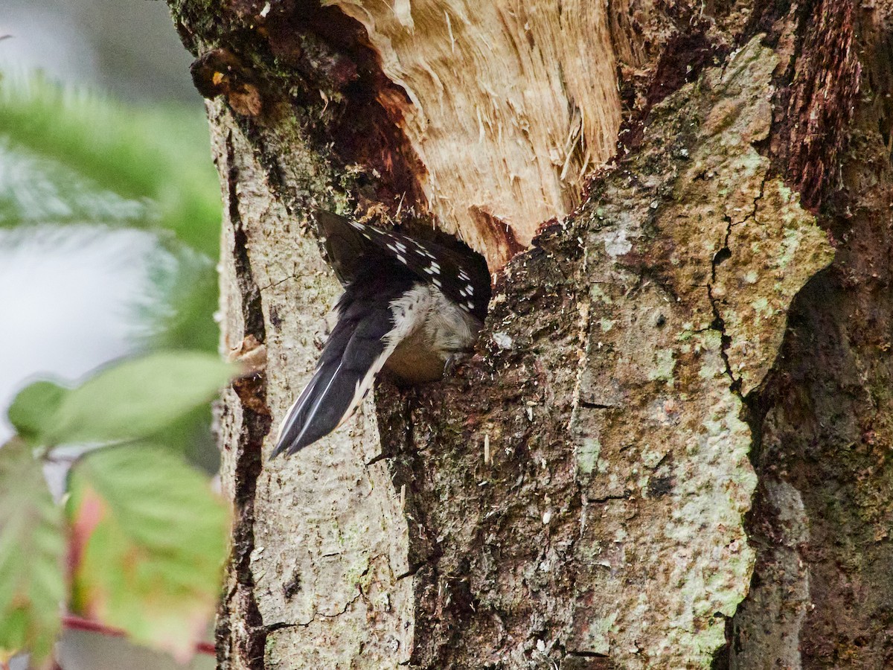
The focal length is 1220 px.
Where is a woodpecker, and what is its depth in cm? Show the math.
Position in the image: (385, 321)
Edges: (274, 456), (443, 247)
Apparent span = √((443 − 274)² + (456 − 247)²) = 269 px
Actual span ≈ 10.0 cm
Distance = focal length × actual span / apparent span = 1220 × 10.0 / 269 = 45.4 cm
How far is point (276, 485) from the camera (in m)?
0.456
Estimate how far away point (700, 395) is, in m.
0.377
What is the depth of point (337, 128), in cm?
44.9
